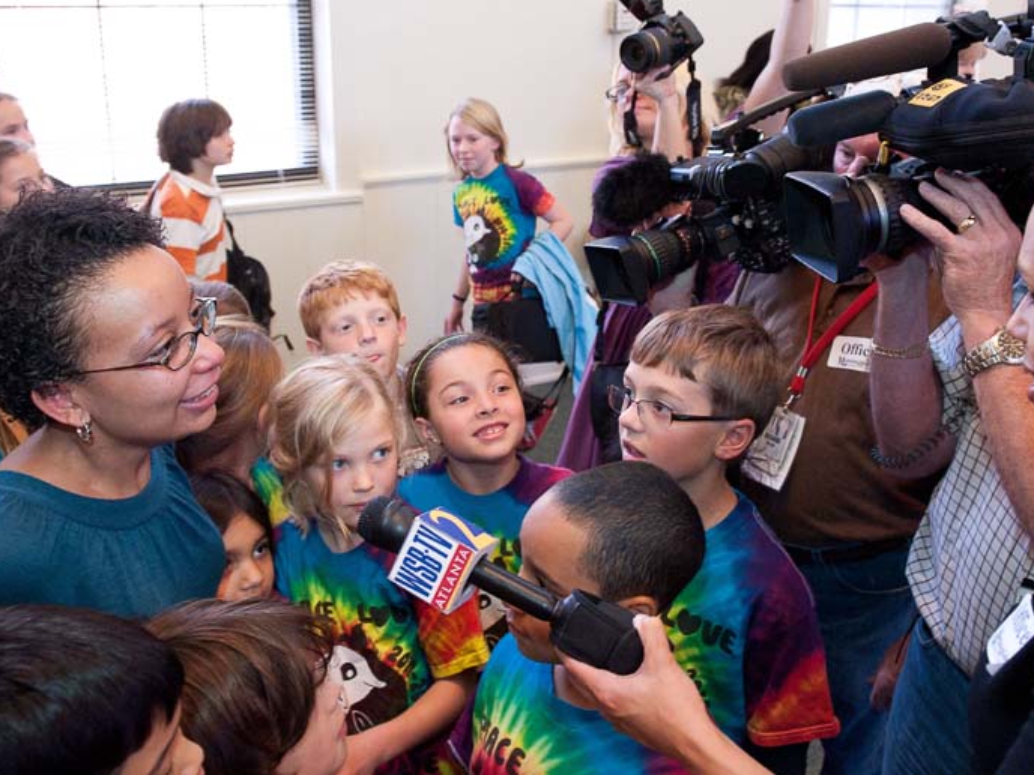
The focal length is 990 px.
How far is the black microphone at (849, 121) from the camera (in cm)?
119.2
